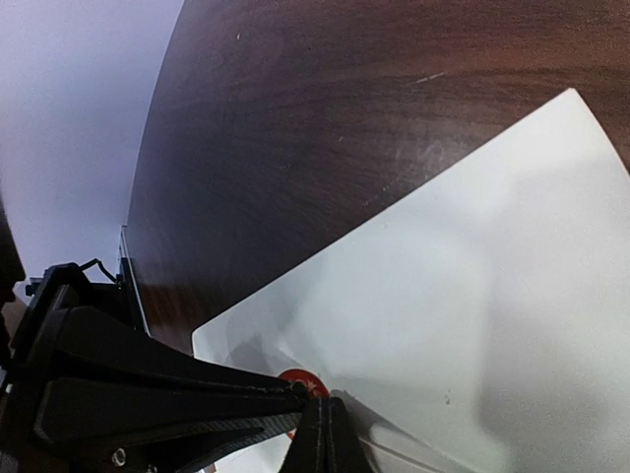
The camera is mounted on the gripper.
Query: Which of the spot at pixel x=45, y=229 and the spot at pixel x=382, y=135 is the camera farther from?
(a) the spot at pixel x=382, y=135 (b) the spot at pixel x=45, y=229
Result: b
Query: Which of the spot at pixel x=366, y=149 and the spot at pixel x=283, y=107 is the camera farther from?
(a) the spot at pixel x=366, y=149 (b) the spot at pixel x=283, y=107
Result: b
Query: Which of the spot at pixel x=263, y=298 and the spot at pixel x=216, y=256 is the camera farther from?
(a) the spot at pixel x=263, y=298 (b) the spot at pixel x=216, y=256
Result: b
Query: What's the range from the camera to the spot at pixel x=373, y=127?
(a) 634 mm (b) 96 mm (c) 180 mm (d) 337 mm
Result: b
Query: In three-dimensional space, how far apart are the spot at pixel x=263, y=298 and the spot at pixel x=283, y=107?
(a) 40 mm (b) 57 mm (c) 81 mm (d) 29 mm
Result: c
